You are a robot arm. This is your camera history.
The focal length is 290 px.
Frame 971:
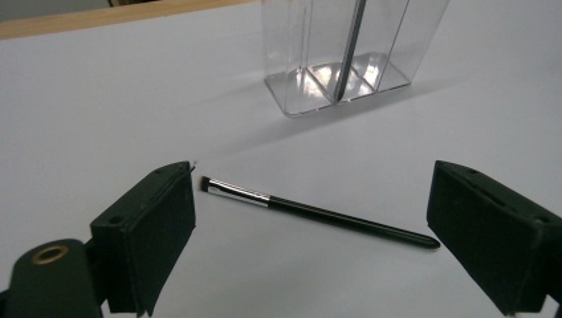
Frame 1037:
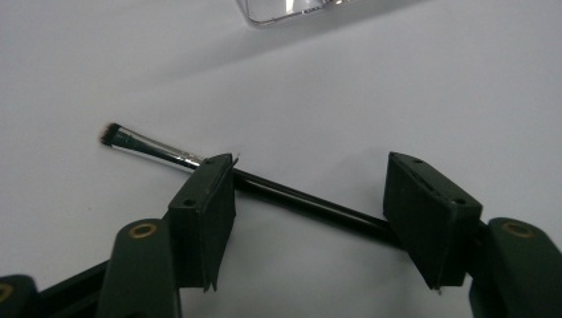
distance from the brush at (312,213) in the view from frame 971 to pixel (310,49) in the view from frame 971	10.6 centimeters
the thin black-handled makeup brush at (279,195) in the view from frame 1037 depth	10.7 centimeters
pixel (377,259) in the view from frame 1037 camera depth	9.9 centimeters
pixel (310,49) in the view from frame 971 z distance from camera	18.8 centimeters
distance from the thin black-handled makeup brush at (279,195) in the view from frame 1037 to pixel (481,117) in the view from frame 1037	9.5 centimeters
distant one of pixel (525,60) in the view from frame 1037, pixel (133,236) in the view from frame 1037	Pixel (525,60) in the view from frame 1037
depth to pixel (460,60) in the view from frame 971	29.0 centimeters
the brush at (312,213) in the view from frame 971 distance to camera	17.5 centimeters
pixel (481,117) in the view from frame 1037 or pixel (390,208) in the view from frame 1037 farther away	Pixel (481,117) in the view from frame 1037
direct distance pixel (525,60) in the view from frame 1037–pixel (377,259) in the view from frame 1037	12.5 centimeters
